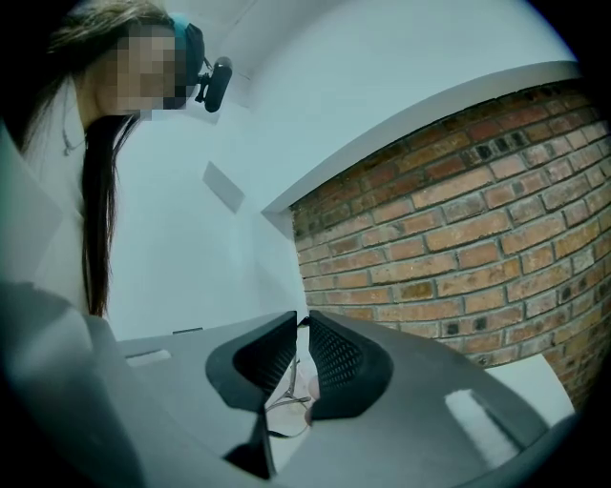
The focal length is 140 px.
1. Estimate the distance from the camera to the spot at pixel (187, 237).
43.9 cm.
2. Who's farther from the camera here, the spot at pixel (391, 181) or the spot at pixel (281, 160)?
The spot at pixel (281, 160).
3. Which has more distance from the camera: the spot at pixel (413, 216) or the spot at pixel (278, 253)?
The spot at pixel (278, 253).
